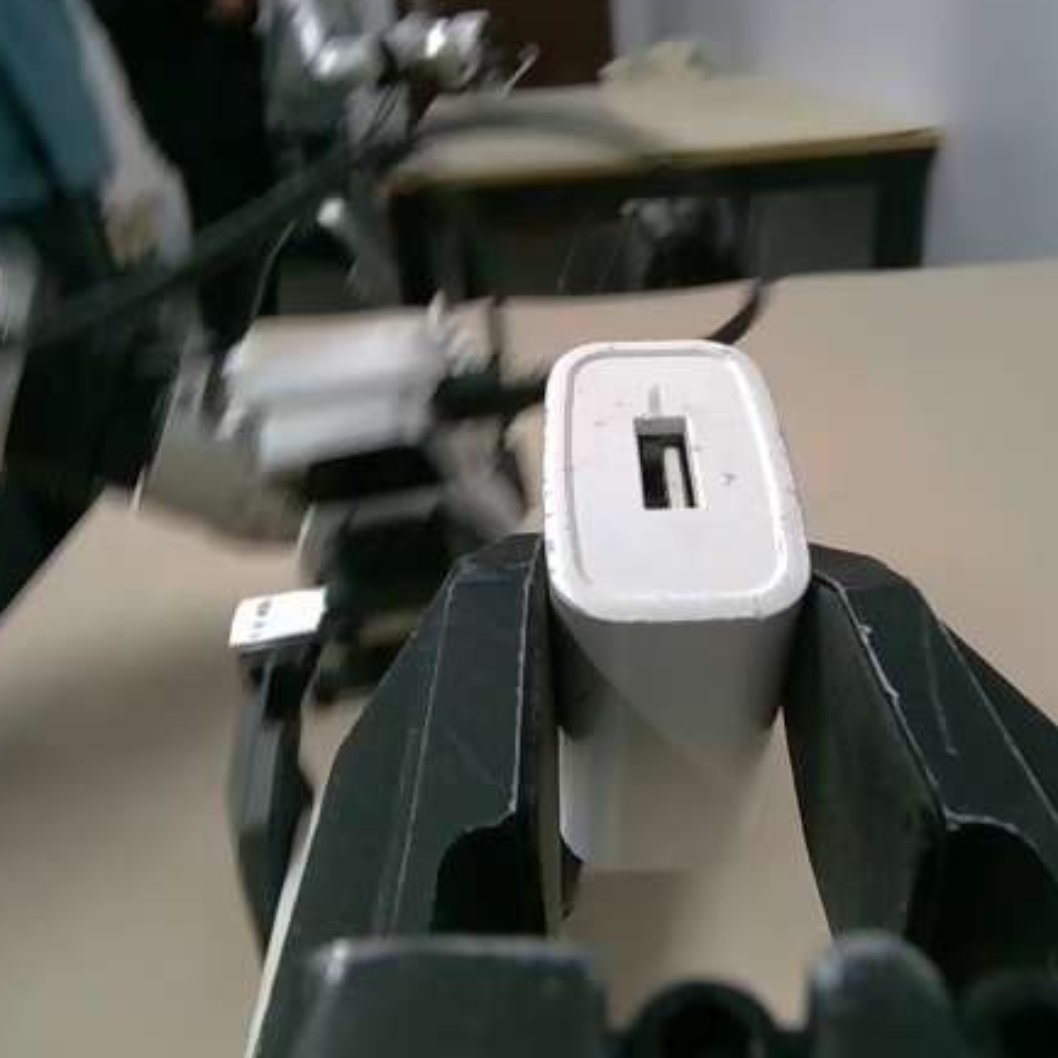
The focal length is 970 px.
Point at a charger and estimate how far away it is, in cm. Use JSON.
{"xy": [678, 558], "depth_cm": 8.4}
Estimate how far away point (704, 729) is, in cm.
9.1
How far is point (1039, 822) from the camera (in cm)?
6.0
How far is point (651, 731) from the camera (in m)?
0.09
